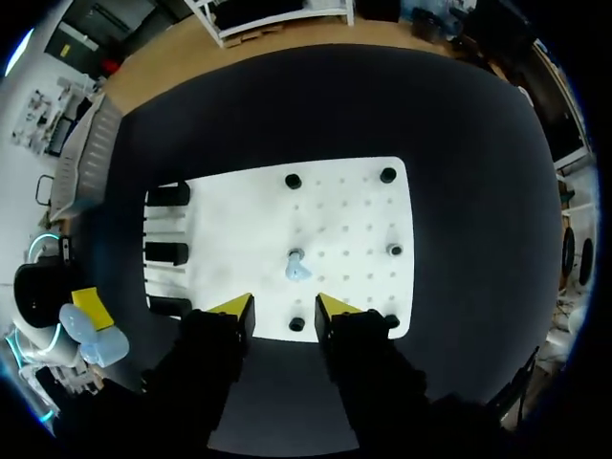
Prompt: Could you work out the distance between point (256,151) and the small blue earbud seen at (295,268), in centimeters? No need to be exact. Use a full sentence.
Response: As the crow flies, point (256,151) to the small blue earbud seen at (295,268) is 12 centimeters.

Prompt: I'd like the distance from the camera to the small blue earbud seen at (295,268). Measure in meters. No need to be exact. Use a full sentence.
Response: The depth of the small blue earbud seen at (295,268) is 0.14 meters.

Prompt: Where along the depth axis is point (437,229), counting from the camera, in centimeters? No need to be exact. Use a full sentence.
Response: Measured from the camera, point (437,229) is 15 centimeters away.

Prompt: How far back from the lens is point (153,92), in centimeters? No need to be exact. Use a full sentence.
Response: The range from the camera to point (153,92) is 25 centimeters.

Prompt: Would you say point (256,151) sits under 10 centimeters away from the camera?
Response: no

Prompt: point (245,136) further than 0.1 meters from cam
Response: yes

